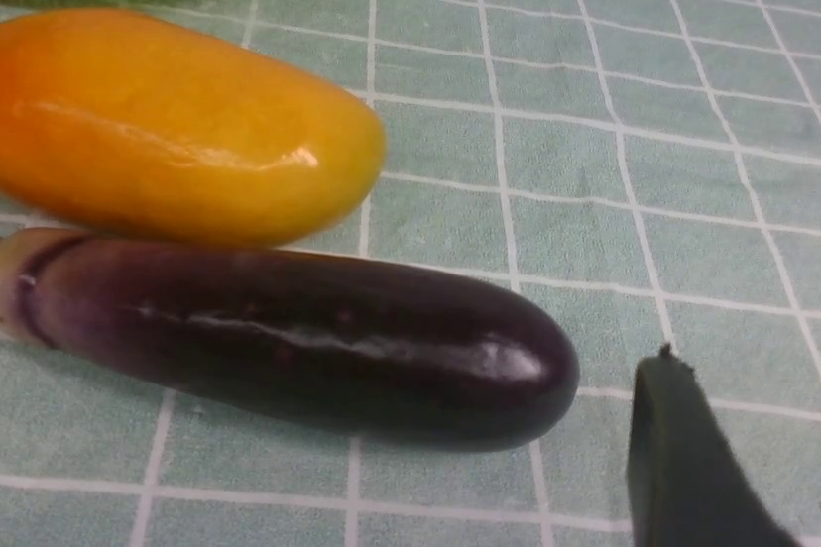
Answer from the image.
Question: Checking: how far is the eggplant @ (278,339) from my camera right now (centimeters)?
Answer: 19.8 cm

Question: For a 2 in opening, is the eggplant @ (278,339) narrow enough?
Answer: yes

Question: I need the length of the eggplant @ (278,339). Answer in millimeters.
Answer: 134 mm

